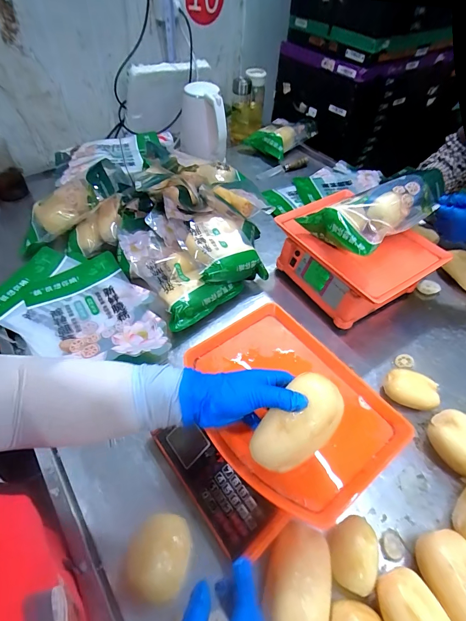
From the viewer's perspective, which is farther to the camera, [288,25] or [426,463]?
[288,25]

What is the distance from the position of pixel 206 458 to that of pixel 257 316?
0.235m

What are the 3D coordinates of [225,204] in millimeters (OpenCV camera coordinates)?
(-18, -261, 814)

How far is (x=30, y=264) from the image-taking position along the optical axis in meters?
0.738

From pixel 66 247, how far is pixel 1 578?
748 mm

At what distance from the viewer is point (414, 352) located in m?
0.685

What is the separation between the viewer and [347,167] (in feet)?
3.627

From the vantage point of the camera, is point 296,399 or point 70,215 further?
point 70,215

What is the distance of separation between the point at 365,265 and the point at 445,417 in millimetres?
327

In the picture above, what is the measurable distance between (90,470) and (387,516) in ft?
1.472

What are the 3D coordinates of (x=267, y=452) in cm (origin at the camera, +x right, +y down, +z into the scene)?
(3.8, 15.6, 36.5)

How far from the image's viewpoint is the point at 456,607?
15.33 inches

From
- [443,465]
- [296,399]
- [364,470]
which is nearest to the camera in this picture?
[296,399]

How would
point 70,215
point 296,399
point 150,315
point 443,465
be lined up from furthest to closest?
point 70,215
point 150,315
point 443,465
point 296,399

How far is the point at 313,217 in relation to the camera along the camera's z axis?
26.94 inches

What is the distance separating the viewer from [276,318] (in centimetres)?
56.5

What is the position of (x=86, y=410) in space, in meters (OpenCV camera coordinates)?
(-0.156, 0.106, 0.352)

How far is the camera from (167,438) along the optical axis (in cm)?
51.1

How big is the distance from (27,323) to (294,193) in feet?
2.710

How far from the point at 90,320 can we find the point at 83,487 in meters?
0.306

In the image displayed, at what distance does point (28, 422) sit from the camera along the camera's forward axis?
344 mm

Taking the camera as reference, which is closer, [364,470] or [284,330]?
[364,470]

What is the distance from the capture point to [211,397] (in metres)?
0.354
